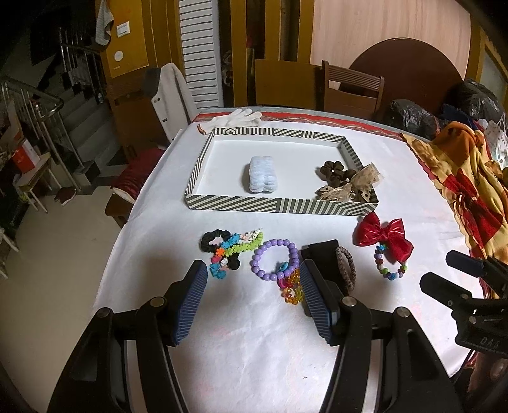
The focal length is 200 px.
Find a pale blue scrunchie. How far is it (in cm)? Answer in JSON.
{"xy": [262, 174], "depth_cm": 31.8}
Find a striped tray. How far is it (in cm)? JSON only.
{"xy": [276, 205], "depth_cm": 30.4}
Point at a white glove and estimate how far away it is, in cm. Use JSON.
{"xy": [237, 119], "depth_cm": 52.7}
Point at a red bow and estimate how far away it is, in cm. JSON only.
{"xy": [384, 238], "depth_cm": 26.9}
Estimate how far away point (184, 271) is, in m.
0.256
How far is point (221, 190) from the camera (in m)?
0.352
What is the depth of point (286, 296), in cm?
23.1
